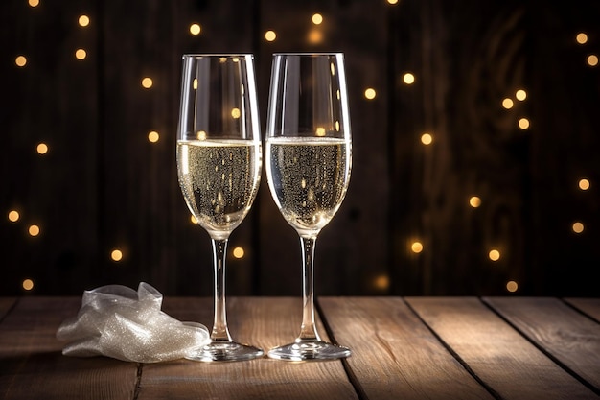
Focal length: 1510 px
What size is the glass foot near [309, 351] along its longest edge? Give it in m. -> Around 0.063 m
What's the glass stem near [308, 292]'s width? Give it in m. -> Around 0.008 m
What's the actual width across the sparkling wine near [308, 179]? Give it in m. -> Around 0.061 m
open gripper how much for the champagne flute near [309, 168]? Give it in m. -> Around 0.061 m
Could you tell me the width of the champagne liquid near [219, 181]? Give it in m. -> Around 0.060 m
What's the physical length of the glass stem near [308, 292]? Give it in m. -> Around 0.081 m
